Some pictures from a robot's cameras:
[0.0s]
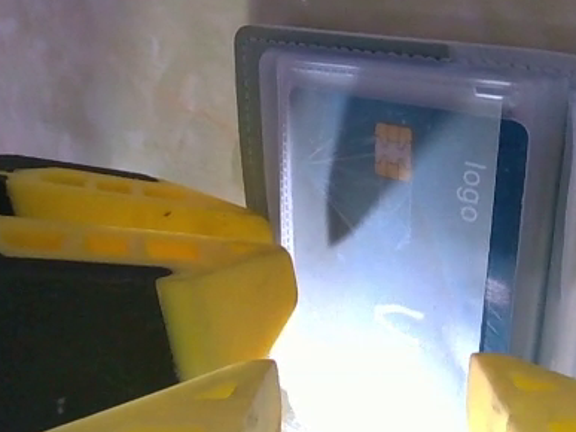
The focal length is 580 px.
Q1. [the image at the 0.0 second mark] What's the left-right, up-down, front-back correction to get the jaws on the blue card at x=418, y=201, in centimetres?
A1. right: 1.0, up: 1.5 and forward: 3.3

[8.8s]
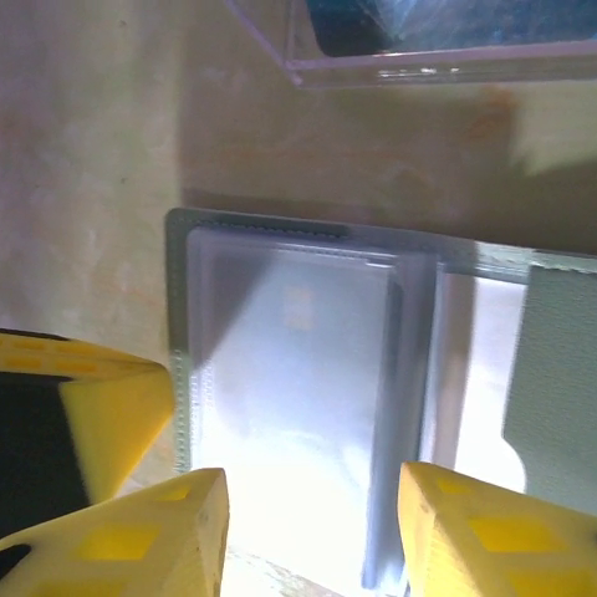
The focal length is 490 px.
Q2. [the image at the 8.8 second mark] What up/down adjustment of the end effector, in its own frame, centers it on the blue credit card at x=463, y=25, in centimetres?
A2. up: 8.1

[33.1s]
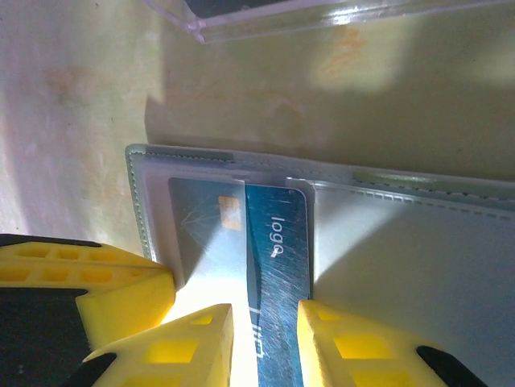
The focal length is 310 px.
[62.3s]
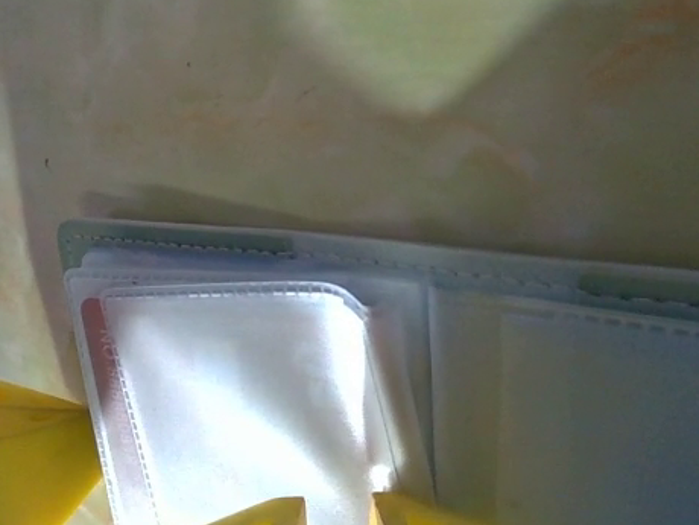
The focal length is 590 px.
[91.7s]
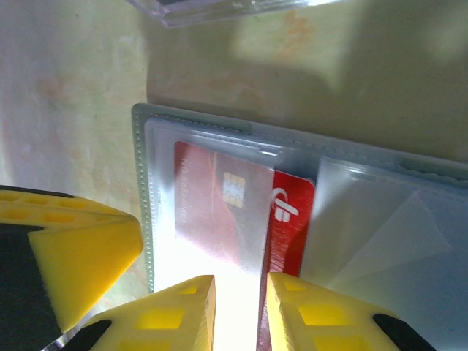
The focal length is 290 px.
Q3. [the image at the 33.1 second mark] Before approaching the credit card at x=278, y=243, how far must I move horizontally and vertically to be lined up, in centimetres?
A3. right: 0.4 and up: 1.9

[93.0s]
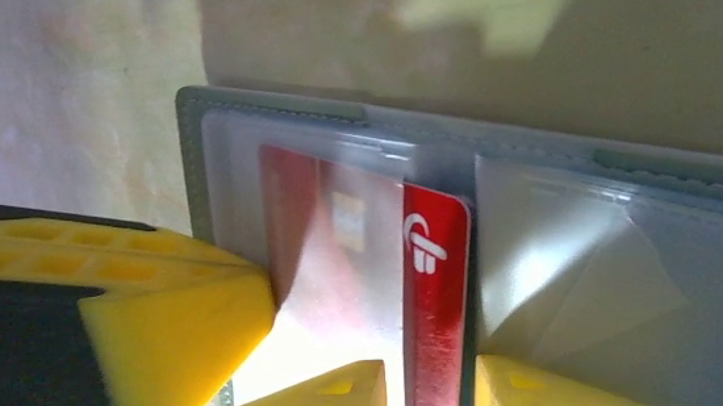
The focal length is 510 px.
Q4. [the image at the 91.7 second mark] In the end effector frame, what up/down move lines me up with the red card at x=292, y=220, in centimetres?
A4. up: 2.4

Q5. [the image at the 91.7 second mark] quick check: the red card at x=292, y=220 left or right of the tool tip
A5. right

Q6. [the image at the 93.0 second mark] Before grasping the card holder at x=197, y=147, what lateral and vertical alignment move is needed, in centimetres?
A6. left: 6.0 and up: 2.5

